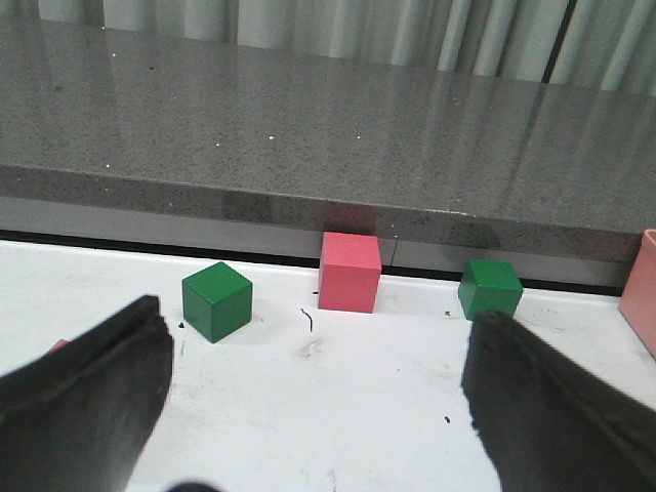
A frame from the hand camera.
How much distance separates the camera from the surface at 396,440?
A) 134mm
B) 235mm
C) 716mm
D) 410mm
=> D) 410mm
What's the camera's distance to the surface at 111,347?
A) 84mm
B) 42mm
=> A) 84mm
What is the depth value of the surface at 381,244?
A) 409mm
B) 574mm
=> B) 574mm
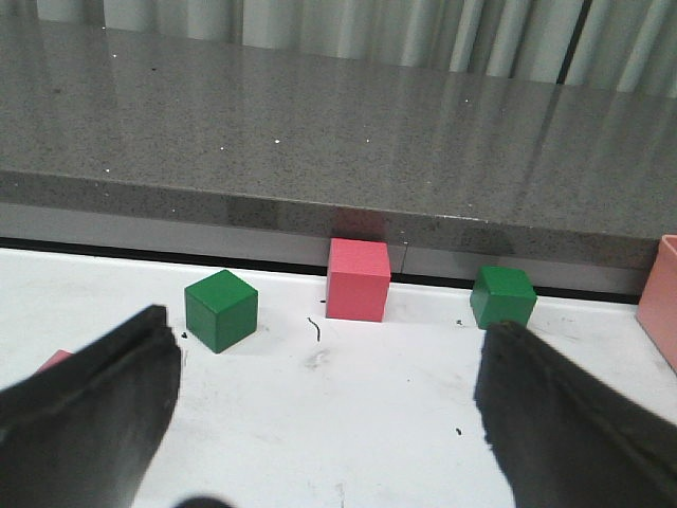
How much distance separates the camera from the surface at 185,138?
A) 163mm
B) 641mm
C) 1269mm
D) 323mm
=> B) 641mm
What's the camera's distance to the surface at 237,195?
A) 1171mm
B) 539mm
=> B) 539mm
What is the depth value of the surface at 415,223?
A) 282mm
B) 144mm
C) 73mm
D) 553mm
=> D) 553mm
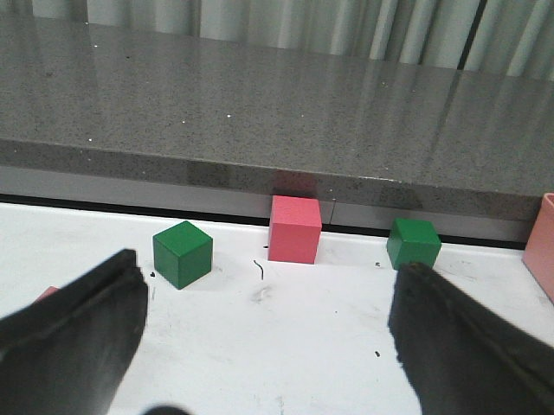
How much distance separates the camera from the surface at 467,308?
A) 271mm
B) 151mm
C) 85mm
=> C) 85mm
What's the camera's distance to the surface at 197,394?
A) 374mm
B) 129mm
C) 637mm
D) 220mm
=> A) 374mm
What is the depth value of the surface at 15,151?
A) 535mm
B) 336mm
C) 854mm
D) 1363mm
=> A) 535mm
